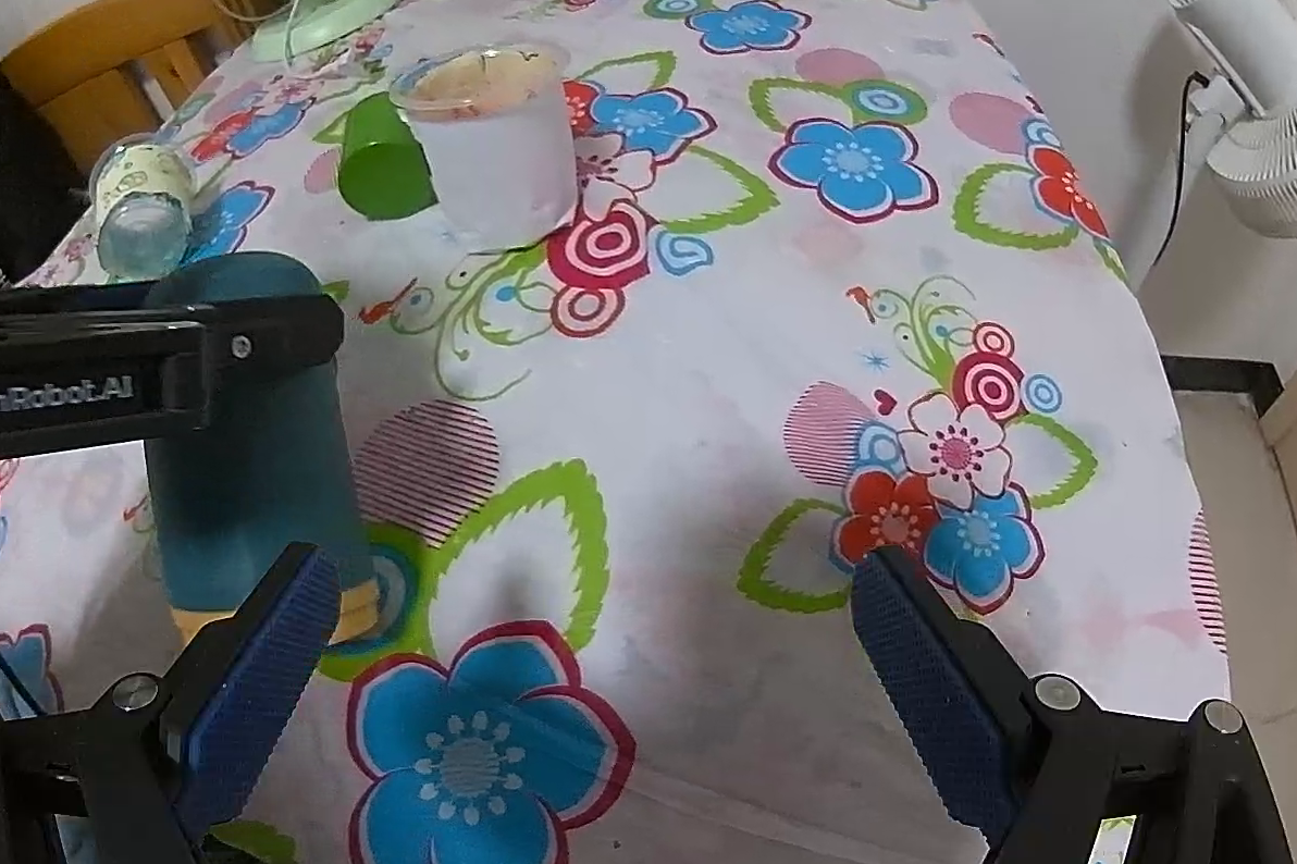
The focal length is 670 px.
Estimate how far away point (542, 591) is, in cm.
19.2
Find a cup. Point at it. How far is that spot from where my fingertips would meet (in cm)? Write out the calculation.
Where the fingertips would meet: at (600, 550), depth ≈ 12.9 cm
Cup: at (488, 114), depth ≈ 24.0 cm
Ahead = object depth − fingertip depth = 24.0 − 12.9 = 11.1 cm
Right of the fingertips ≈ -4.2 cm
Down from the fingertips ≈ -13.2 cm
Total distance = √(ahead² + right² + down²) = √(11.1² + (-4.2)² + (-13.2)²) = 17.8 cm
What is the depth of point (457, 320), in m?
0.269
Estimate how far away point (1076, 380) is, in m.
0.199
